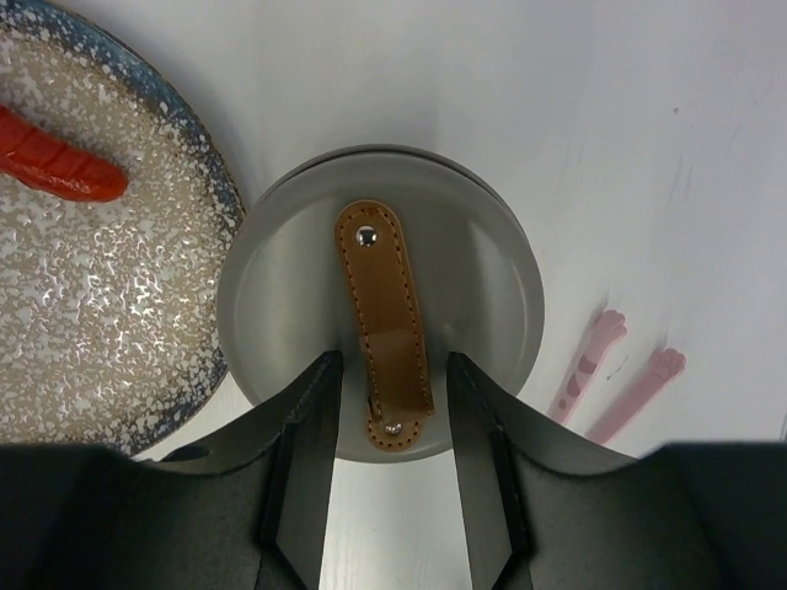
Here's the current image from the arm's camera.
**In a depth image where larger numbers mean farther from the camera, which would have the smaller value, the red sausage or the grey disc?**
the grey disc

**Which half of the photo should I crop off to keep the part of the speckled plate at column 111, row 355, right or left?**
right

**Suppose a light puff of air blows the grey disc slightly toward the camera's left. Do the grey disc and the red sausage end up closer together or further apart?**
closer together

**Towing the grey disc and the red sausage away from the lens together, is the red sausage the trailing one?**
no

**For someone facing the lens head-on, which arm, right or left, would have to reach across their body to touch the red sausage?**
left

